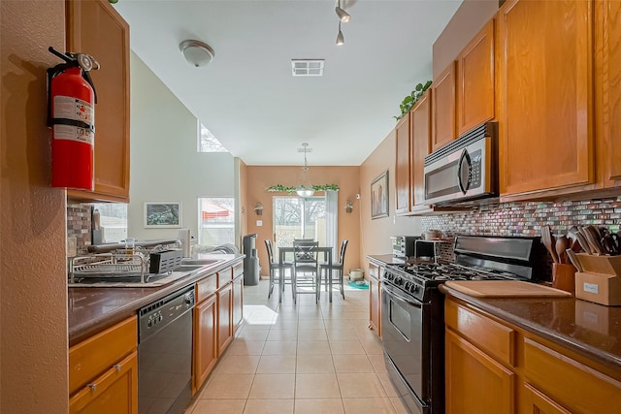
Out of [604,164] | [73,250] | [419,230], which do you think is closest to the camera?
[604,164]

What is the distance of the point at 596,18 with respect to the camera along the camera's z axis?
104 cm

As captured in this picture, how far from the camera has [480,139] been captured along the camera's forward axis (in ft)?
5.36

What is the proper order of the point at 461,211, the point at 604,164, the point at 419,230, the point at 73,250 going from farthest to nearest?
the point at 419,230 → the point at 461,211 → the point at 73,250 → the point at 604,164

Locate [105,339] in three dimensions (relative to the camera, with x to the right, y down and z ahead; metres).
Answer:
(-0.75, 0.48, 1.10)

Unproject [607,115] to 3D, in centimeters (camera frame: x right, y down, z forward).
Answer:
(100, -31, 101)

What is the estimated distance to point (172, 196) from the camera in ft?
22.4

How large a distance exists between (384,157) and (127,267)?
4153 millimetres

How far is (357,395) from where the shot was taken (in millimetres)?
2170

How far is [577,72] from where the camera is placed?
1.11 meters

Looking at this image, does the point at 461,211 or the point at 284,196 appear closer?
the point at 461,211

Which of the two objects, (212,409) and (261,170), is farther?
(261,170)

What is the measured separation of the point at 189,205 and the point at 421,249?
5.49m

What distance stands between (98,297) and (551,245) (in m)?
2.13

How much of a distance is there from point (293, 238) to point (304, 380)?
16.0ft

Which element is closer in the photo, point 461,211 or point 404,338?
point 404,338

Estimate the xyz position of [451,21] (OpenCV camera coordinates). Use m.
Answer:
(0.97, -1.27, 2.06)

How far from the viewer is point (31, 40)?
667 mm

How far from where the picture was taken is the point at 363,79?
287 centimetres

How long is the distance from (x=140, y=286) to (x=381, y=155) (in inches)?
174

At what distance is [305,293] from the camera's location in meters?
4.87

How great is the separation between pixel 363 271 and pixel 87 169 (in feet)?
20.8

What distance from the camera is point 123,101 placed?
1.64m
